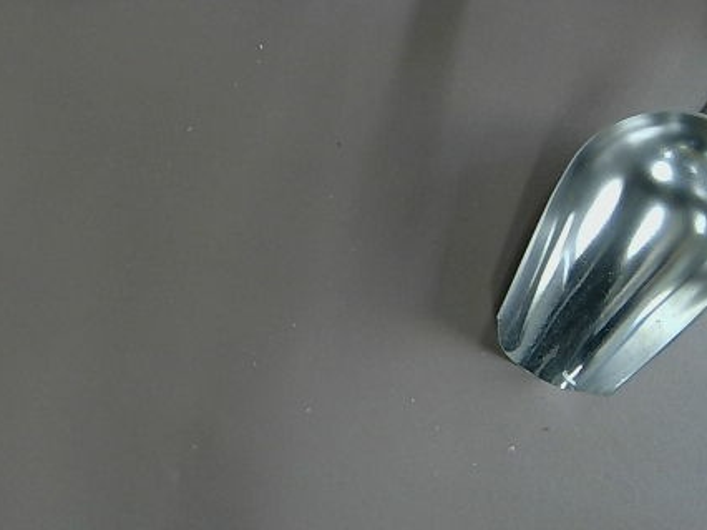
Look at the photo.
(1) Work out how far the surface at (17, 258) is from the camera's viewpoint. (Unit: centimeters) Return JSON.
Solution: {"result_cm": 38.7}
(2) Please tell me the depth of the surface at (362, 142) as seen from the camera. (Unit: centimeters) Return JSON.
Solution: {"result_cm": 39.9}
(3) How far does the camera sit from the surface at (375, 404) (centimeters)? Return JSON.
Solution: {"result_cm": 40.1}
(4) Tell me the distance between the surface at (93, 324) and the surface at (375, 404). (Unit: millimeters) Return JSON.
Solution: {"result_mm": 151}
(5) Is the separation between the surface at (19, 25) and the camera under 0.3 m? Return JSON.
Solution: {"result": false}
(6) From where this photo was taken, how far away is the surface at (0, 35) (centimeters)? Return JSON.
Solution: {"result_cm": 38.6}
